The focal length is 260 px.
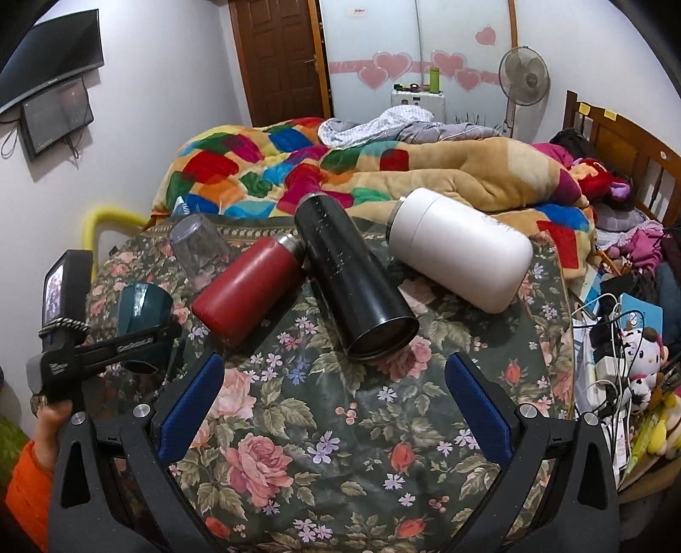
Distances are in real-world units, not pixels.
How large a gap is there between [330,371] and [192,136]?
83.40 inches

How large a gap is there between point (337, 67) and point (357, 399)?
209.8cm

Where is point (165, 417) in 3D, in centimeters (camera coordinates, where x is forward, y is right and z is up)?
(6.6, -5.5, -4.5)

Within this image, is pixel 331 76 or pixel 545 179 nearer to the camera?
pixel 545 179

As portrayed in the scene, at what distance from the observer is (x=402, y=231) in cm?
23.6

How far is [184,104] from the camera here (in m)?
1.410

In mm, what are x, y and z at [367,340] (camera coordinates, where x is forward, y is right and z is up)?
(188, 25, -43)

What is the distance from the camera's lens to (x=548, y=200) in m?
0.459

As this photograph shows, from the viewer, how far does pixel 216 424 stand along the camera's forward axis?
7.48 inches

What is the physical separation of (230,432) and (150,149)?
1737 millimetres

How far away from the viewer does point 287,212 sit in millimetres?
518

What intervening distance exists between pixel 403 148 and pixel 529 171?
0.341 meters

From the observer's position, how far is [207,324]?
20.6cm

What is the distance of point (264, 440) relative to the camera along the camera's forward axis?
18.0cm

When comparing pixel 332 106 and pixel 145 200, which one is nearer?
pixel 145 200

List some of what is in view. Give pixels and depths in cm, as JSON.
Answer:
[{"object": "patchwork blanket", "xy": [297, 170], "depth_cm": 62.0}, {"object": "green cup", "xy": [140, 306], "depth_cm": 22.2}]

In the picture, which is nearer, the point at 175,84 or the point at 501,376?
the point at 501,376

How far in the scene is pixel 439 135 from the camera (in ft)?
1.978
